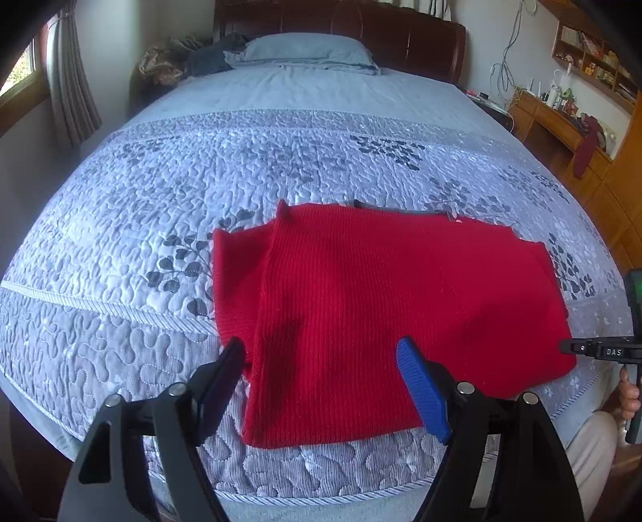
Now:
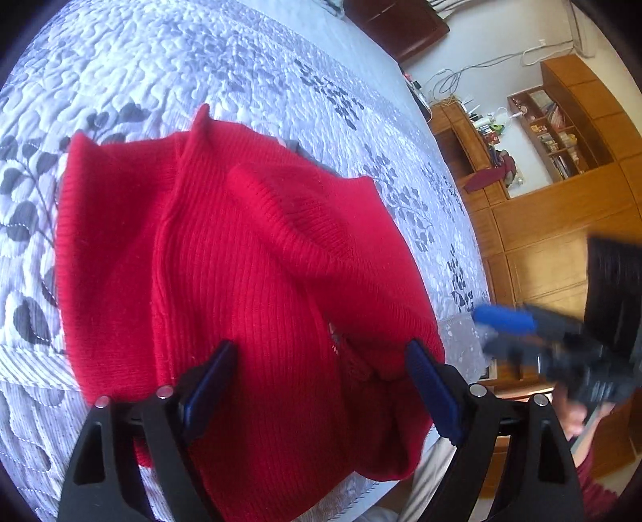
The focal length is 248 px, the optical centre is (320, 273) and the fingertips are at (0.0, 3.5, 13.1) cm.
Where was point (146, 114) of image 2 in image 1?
[252, 214]
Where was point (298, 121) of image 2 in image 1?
[361, 184]
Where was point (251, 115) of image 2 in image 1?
[321, 194]
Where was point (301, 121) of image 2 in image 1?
[364, 183]
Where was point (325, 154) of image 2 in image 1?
[388, 200]
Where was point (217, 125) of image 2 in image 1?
[293, 209]
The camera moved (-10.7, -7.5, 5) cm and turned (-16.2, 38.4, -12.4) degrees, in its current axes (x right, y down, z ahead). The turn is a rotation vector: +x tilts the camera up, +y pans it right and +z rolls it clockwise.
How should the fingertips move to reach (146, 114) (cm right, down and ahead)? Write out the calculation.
Same point in image 1: (252, 214)
Lens distortion: too large to triangulate
Estimated depth: about 11.8 cm
Right of the camera: about -12.7 cm
Down from the camera: about -11.6 cm
Offset = (right, down, depth) - fingertips = (-12.7, -11.6, 11.8) - (0.0, 3.5, 13.1) = (-12.7, -15.1, -1.3) cm
Would the fingertips close on that exact spot? no
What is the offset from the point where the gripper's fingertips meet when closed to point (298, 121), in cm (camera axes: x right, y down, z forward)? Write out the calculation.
Same point in image 1: (361, 184)
Lens distortion: too large to triangulate
Estimated depth: about 26.4 cm
Right of the camera: about -2.7 cm
Down from the camera: about -18.8 cm
Offset = (right, down, depth) - fingertips = (-2.7, -18.8, 26.4) - (0.0, 3.5, 13.1) = (-2.7, -22.3, 13.3) cm
Would the fingertips close on that exact spot? no
